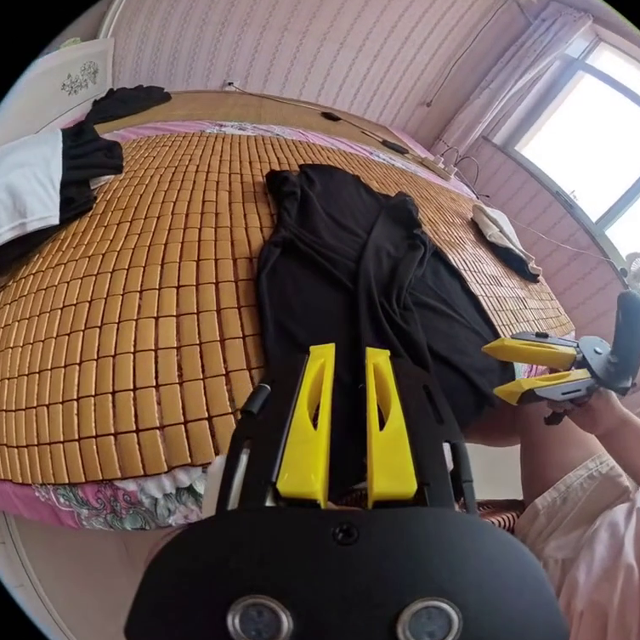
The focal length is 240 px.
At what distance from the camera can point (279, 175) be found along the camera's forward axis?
0.426m

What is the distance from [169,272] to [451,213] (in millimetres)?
865

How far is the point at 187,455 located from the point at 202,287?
19.2cm

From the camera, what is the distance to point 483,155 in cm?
145.8

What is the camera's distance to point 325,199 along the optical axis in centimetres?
48.7

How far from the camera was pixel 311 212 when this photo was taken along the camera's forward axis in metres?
0.420

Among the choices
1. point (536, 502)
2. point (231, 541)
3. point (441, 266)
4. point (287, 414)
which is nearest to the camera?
point (231, 541)

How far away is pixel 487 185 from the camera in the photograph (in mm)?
1492

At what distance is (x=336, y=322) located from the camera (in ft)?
1.002

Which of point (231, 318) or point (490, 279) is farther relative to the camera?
point (490, 279)

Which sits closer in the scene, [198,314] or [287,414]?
[287,414]

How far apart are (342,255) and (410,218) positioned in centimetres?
28.0

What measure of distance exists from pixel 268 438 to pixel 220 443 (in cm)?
16.0

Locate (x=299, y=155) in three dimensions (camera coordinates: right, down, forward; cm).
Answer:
(-7.4, -48.2, 61.7)

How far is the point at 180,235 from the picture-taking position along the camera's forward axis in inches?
12.52

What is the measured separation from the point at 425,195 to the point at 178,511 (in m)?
0.996

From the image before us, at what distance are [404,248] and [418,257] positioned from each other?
0.124 feet

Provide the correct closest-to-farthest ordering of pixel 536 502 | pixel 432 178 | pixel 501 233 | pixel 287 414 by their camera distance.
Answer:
pixel 287 414
pixel 536 502
pixel 501 233
pixel 432 178

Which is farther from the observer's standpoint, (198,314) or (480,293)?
(480,293)

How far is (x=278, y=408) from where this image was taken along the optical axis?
0.273ft

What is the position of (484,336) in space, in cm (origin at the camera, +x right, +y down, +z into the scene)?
(30.3, 2.6, 37.5)

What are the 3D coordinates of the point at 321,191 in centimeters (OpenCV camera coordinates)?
(-0.4, -28.8, 50.1)

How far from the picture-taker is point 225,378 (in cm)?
23.1
